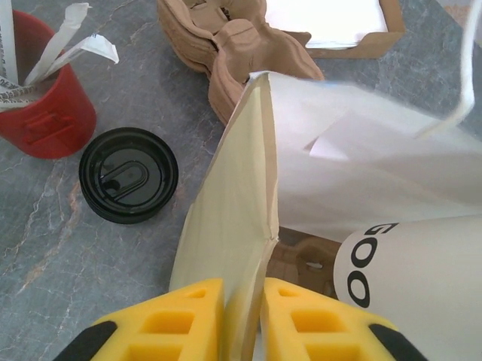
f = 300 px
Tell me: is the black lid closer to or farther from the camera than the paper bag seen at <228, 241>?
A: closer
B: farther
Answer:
B
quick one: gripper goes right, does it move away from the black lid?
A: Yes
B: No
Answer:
A
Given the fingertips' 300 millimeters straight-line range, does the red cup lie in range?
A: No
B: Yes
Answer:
B
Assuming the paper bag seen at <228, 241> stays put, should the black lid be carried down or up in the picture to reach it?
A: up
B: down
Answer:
B
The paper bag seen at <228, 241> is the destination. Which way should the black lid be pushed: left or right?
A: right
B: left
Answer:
A
